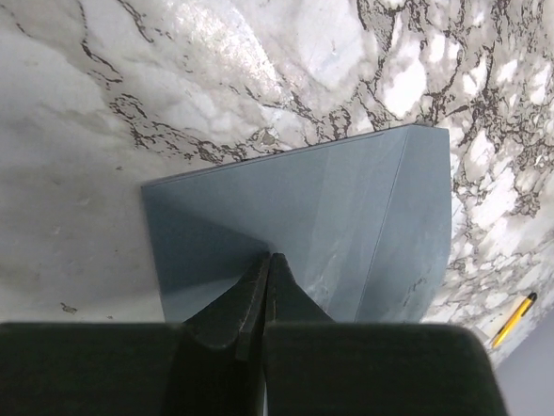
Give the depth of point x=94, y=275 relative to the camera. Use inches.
approximately 4.5 inches
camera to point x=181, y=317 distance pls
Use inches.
approximately 5.6 inches
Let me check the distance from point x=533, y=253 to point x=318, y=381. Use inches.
approximately 18.0 inches
